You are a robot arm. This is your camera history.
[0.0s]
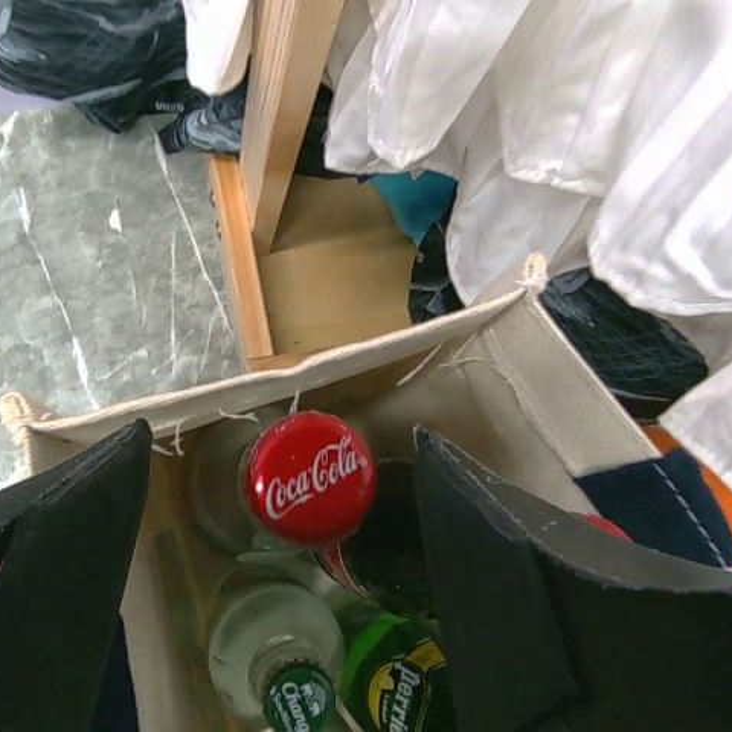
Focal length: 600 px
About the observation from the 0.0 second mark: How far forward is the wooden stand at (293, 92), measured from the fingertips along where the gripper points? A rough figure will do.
Approximately 16cm.
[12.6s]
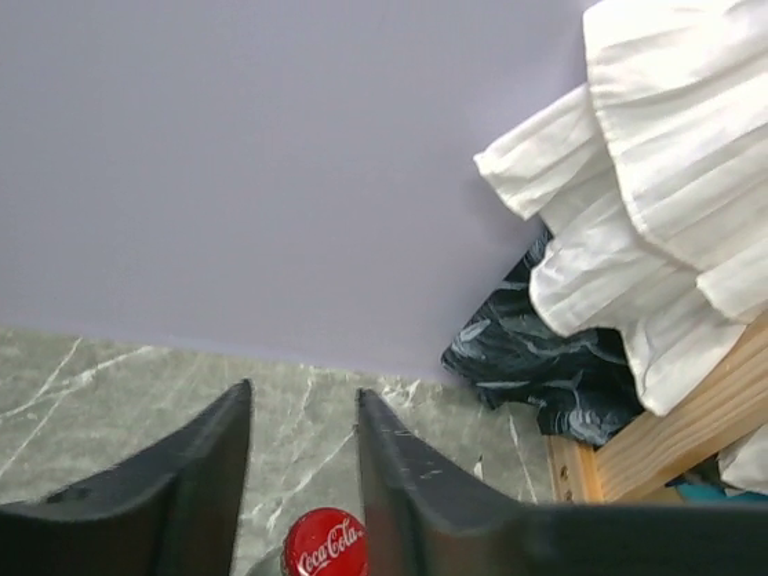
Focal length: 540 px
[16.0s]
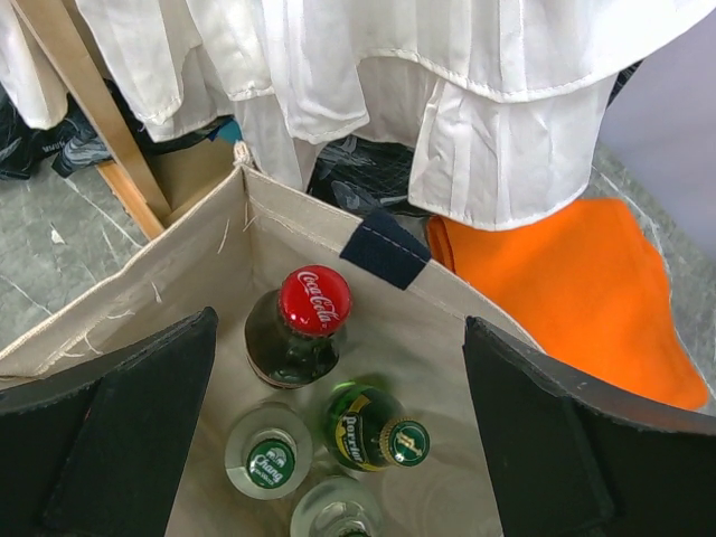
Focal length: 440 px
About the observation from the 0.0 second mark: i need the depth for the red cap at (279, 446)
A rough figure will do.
Approximately 12cm.
